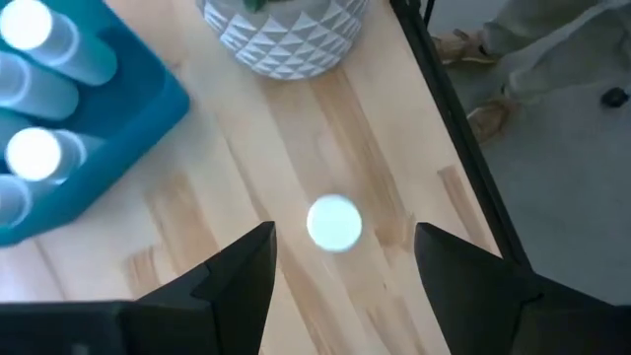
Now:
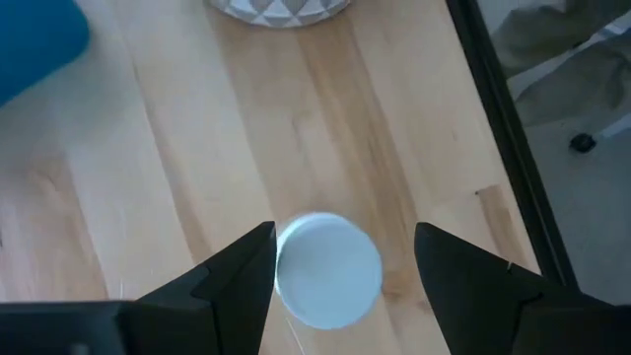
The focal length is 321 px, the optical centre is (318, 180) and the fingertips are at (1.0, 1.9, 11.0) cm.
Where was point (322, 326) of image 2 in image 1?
[335, 248]
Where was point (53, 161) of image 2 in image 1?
[181, 177]
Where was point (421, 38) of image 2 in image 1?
[393, 73]
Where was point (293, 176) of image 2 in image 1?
[316, 172]
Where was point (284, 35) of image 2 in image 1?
[302, 84]
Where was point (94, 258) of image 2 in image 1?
[209, 232]
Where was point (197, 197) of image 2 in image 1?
[261, 192]
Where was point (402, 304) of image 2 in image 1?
[392, 246]
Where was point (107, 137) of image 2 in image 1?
[207, 161]
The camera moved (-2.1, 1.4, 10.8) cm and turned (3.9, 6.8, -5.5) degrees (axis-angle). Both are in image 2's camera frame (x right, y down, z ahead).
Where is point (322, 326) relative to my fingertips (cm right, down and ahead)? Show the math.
Match in image 1: (335, 248)
Lens distortion: small
Corrected for the turn = (335, 248) rotated by (-3.9, -6.8, 5.5) degrees = (289, 271)
Parallax in y = 271 - 326 = -55 px
Pixels from centre = 271 - 180 = 91 px
Depth = (focal length * move down - pixels from centre * move ahead) / parallax = (321 * 1.4 - 91 * 10.8) / (-55) = (449.4 - 982.8) / (-55) = -533.4 / (-55) = 9.7 cm
Right of the camera = (x - centre x) * depth / focal length = (322 - 318) * 9.7 / 321 = 0.1 cm
Down from the camera = (y - centre y) * depth / focal length = (326 - 180) * 9.7 / 321 = 4.4 cm
Offset = (right, down, depth) - fingertips = (0.1, 4.4, 9.7) - (1.0, 1.9, 11.0) = (-0.9, 2.5, -1.3) cm
Is that point where the fingertips would close? no
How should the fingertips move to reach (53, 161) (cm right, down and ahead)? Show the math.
Match in image 1: (181, 177)
Lens distortion: small
Corrected for the turn = (181, 177) rotated by (-3.9, -6.8, 5.5) degrees = (133, 184)
Parallax in x = 133 - 53 = 80 px
Pixels from centre = 133 - 318 = -185 px
Depth = (focal length * move right - pixels from centre * move ahead) / parallax = (321 * (-2.1) - (-185) * 10.8) / 80 = (-674.1 - (-1998)) / 80 = 1323.9 / 80 = 16.5 cm
Right of the camera: about -13.8 cm
Down from the camera: about -1.0 cm
Offset = (right, down, depth) - fingertips = (-13.8, -1.0, 16.5) - (1.0, 1.9, 11.0) = (-14.8, -2.9, 5.5) cm
Is that point where the fingertips would close? no
